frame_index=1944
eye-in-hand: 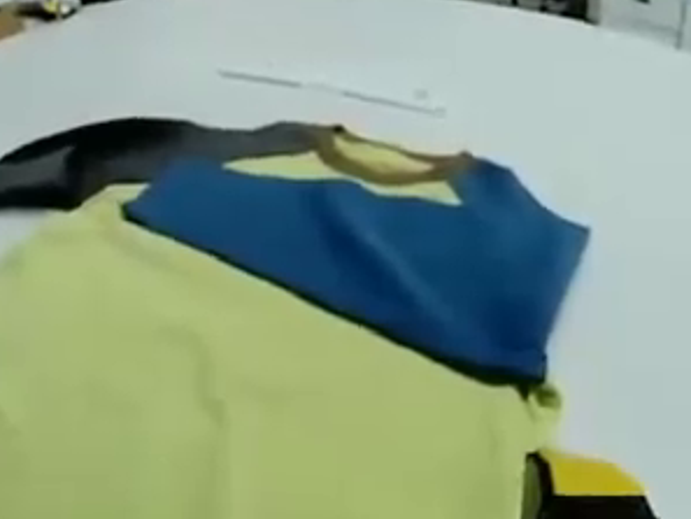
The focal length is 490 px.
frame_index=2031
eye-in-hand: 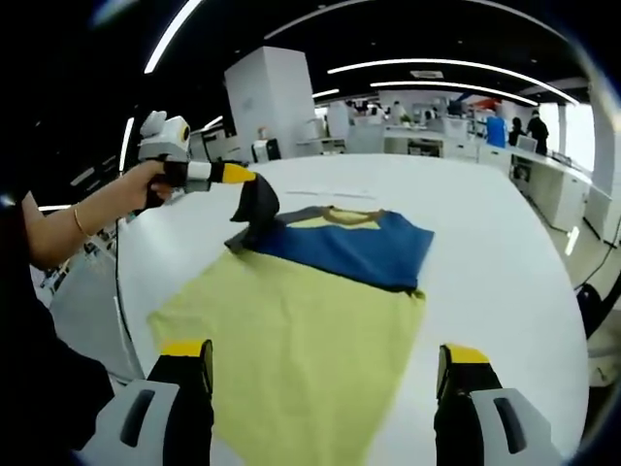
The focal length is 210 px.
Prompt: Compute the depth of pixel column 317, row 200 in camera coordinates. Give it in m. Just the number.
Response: 0.526

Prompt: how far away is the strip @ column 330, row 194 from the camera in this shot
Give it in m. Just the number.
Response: 0.547

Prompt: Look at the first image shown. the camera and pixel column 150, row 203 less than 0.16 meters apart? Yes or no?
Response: No.

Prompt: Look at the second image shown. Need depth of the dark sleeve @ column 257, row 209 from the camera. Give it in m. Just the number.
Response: 0.277

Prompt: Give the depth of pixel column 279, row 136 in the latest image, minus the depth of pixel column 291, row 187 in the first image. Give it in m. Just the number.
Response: 2.208

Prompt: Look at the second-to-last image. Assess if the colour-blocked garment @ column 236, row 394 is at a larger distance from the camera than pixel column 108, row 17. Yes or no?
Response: No.

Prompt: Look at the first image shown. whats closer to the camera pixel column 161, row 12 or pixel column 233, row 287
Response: pixel column 233, row 287

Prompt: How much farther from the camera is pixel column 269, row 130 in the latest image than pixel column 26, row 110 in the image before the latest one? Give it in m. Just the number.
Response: 2.031

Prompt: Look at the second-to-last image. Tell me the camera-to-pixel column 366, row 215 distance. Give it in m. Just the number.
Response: 0.328

